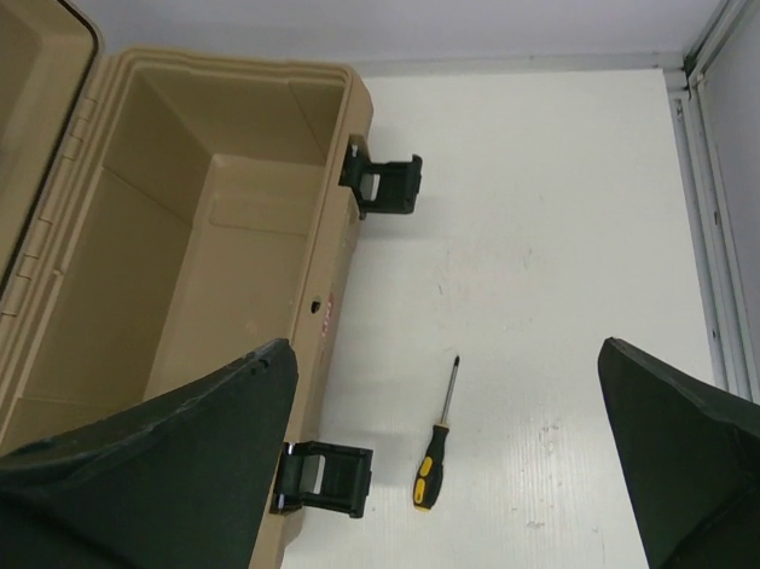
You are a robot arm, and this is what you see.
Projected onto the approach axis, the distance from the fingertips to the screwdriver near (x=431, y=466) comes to 11cm.
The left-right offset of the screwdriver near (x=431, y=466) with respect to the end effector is 2cm to the left.
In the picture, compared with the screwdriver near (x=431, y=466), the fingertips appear higher.
